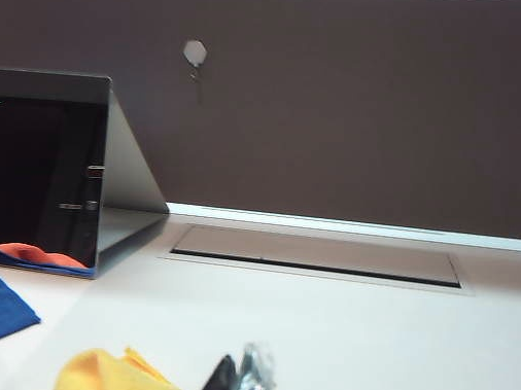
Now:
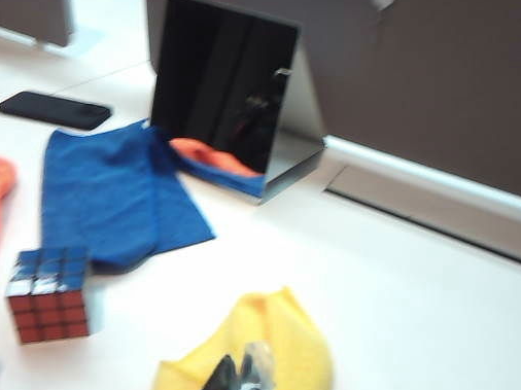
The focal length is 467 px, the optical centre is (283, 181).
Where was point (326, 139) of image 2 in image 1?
[168, 206]
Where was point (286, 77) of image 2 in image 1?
[104, 133]
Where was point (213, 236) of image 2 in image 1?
[36, 320]
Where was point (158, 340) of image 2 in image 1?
out of view
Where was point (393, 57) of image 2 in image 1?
[216, 112]
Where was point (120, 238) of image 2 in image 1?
out of view
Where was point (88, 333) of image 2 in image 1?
out of view
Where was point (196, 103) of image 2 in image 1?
[3, 181]
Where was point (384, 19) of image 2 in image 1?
[199, 77]
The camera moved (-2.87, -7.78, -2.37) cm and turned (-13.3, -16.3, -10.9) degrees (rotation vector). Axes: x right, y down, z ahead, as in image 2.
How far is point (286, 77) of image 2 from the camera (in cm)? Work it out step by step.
In image 1: (104, 133)
Lens distortion: small
Corrected for the turn = (104, 133) rotated by (13.3, 16.3, 10.9) degrees = (261, 4)
Disparity in y = 4 − 77 = -73 px
Pixels from centre = 4 − 181 = -177 px
Depth = (focal length × move down − pixels from centre × move ahead) ÷ disparity = (467 × (-7.78) − (-177) × (-2.37)) ÷ (-73) = (-3633.26 − 419.49) ÷ (-73) = -4052.75 ÷ (-73) = 55.5 cm
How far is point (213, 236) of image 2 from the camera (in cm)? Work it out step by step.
In image 1: (36, 320)
Lens distortion: small
Corrected for the turn = (36, 320) rotated by (13.3, 16.3, 10.9) degrees = (183, 169)
Disparity in y = 169 − 236 = -67 px
Pixels from centre = 169 − 181 = -12 px
Depth = (focal length × move down − pixels from centre × move ahead) ÷ disparity = (467 × (-7.78) − (-12) × (-2.37)) ÷ (-67) = (-3633.26 − 28.44) ÷ (-67) = -3661.7 ÷ (-67) = 54.7 cm
